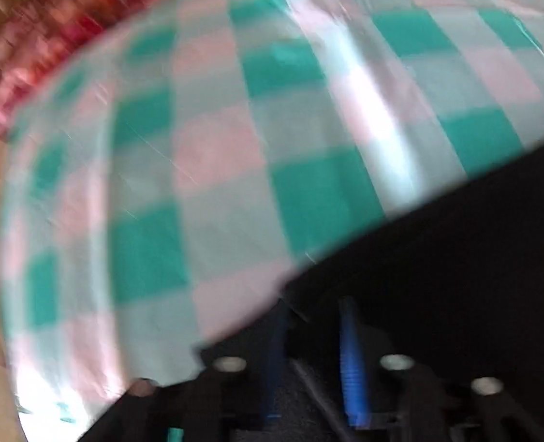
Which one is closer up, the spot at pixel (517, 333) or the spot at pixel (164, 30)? spot at pixel (517, 333)
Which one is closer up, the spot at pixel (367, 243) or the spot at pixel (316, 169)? spot at pixel (367, 243)
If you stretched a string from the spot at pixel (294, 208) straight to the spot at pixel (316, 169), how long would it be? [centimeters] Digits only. 2.5
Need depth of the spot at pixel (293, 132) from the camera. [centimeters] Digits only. 16.9
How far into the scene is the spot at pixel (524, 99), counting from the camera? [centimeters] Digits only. 14.9
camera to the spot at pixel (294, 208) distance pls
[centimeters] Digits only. 15.5
